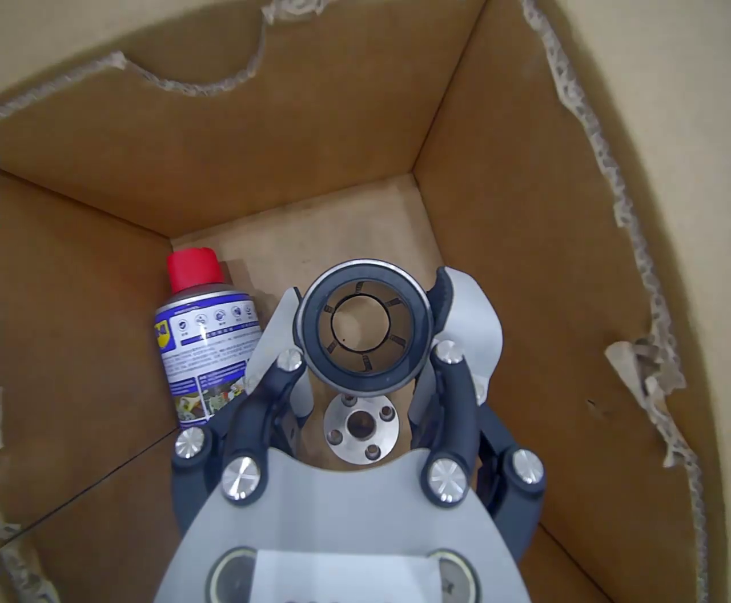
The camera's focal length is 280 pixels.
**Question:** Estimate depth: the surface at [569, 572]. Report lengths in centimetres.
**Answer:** 14.2 centimetres

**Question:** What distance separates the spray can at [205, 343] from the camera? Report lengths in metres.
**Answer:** 0.161 metres

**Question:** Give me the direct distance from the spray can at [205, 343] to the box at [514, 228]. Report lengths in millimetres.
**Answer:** 180 millimetres

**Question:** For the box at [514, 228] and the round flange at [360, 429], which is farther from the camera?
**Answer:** the round flange

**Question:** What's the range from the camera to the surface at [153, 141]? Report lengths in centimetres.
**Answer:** 12.5 centimetres

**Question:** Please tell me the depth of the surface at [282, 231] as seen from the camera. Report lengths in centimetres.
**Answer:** 22.8 centimetres

